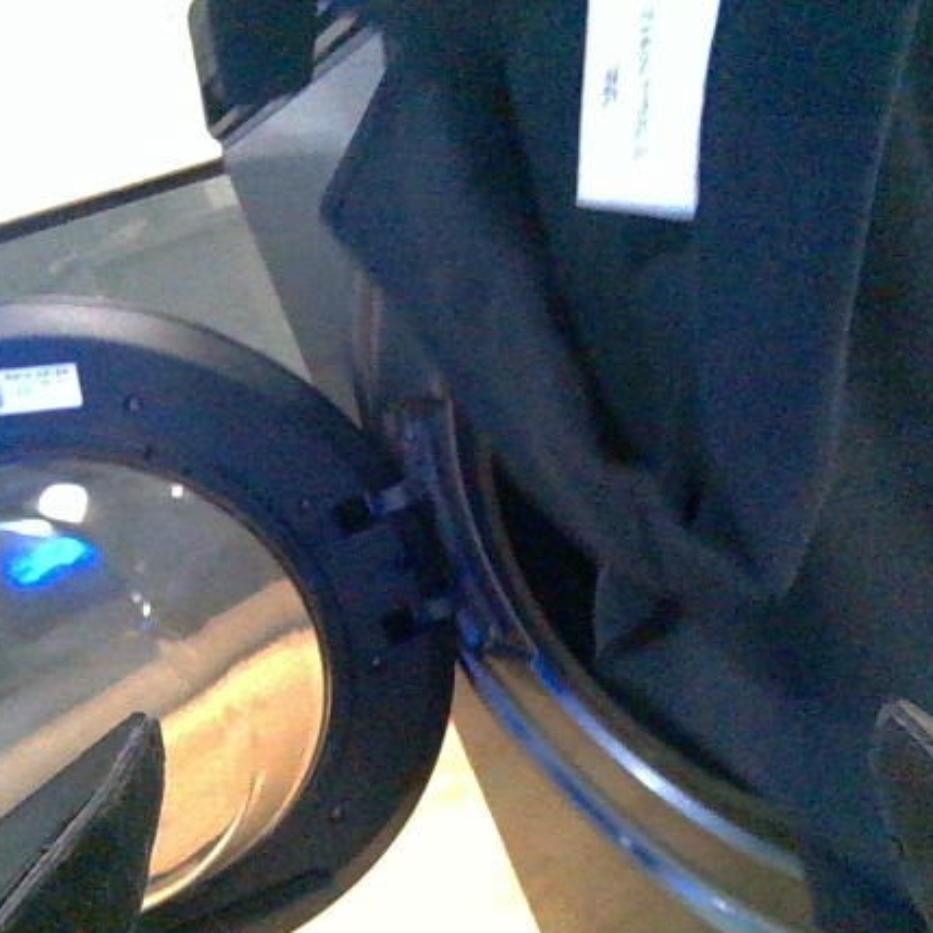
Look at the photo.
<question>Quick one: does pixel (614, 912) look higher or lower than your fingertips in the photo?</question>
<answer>In the photo, pixel (614, 912) appears lower than the fingertips.</answer>
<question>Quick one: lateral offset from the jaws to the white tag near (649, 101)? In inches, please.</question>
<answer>1.4 in right to line up with the white tag near (649, 101).</answer>
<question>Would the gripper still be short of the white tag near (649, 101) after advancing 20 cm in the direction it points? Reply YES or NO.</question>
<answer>NO.</answer>
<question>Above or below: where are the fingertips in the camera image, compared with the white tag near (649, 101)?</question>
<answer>The fingertips appear below the white tag near (649, 101) in the camera image.</answer>
